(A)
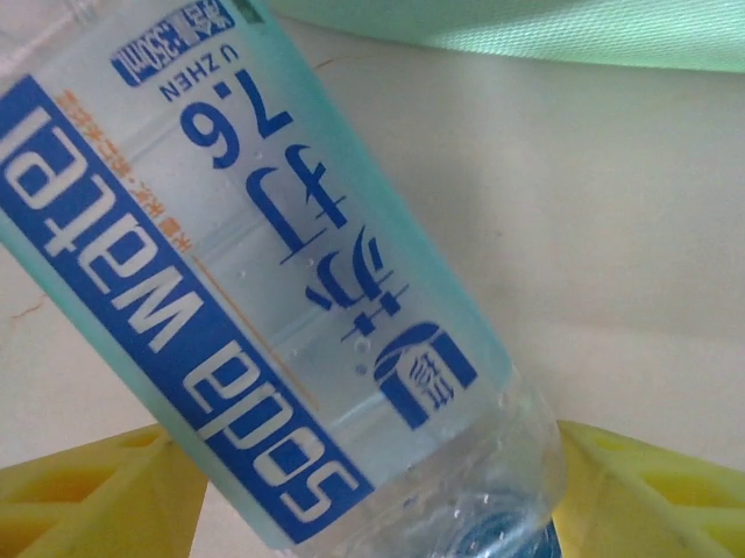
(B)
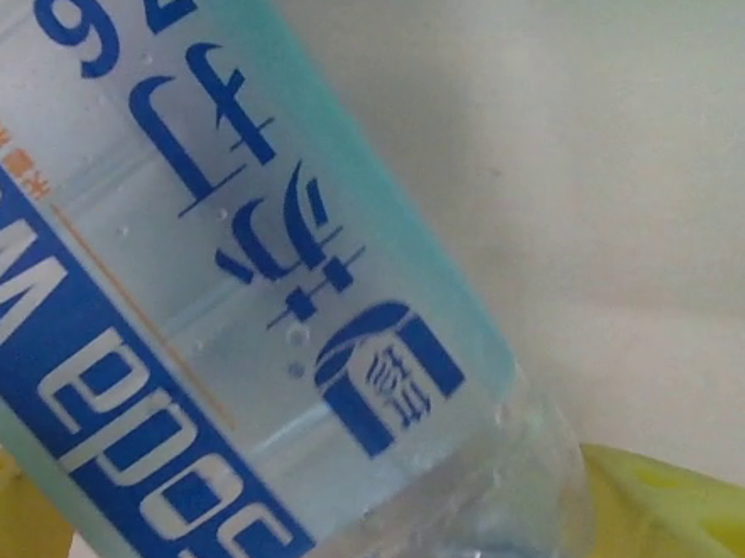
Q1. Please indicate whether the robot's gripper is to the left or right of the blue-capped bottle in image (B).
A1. Right.

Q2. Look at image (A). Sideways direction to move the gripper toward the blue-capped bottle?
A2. Left.

